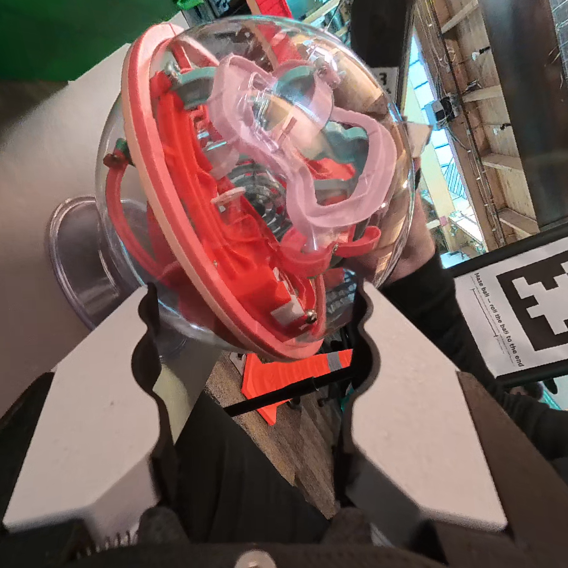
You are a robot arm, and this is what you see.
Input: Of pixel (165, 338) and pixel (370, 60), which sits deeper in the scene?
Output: pixel (370, 60)
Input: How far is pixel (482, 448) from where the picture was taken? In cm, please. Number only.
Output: 7.0
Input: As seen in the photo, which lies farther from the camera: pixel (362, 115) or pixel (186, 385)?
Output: pixel (186, 385)
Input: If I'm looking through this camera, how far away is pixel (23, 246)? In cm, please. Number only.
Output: 16.3
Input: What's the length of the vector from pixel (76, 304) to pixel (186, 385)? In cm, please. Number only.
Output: 8.6
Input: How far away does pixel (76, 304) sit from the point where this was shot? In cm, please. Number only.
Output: 17.5
